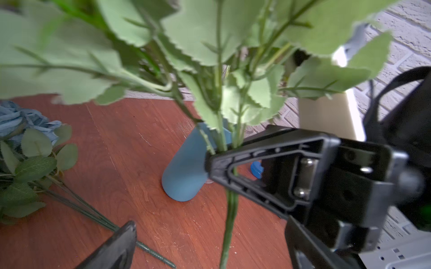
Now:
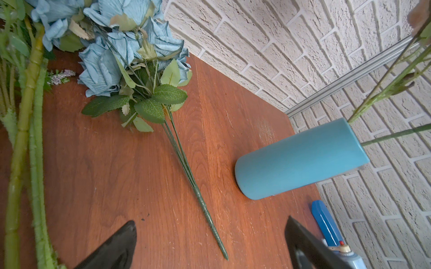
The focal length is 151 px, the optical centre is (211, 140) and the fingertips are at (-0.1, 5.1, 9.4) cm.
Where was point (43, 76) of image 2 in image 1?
out of view
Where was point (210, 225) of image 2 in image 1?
[148, 251]
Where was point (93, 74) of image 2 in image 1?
out of view
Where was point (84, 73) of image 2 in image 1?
out of view
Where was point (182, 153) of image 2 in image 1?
[89, 207]
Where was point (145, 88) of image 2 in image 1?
[2, 176]
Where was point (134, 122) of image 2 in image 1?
[7, 214]
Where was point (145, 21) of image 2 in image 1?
out of view
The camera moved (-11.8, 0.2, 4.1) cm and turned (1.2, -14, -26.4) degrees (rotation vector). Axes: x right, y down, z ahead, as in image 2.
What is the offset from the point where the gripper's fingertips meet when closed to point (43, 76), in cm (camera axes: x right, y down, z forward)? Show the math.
Match in image 1: out of view, so can't triangulate
Depth by eye ≈ 17.9 cm
Right of the camera ≈ -19.9 cm
Down from the camera ≈ -7.1 cm
From the fingertips = (right, down, depth) - fingertips = (-19.9, -7.1, 17.9) - (-0.1, 5.1, 9.4) = (-19.8, -12.2, 8.5) cm
Between the fingers? no
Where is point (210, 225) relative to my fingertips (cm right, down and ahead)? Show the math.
Match in image 1: (148, 251)
Lens distortion: small
Without the rotation = (148, 251) rotated by (-1.2, 14, 26.4) degrees = (148, 216)
Parallax in x = 148 - 210 = -62 px
Pixels from centre = 148 - 211 = -63 px
Depth = (focal length * move right - pixels from centre * move ahead) / parallax = (151 * (-11.8) - (-63) * 4.1) / (-62) = (-1781.8 - (-258.3)) / (-62) = -1523.5 / (-62) = 24.6 cm
Right of the camera ≈ -0.2 cm
Down from the camera ≈ 13.1 cm
From the fingertips = (right, down, depth) - fingertips = (-0.2, 13.1, 24.6) - (-0.1, 5.1, 9.4) = (-0.1, 8.0, 15.2) cm
Between the fingers? no
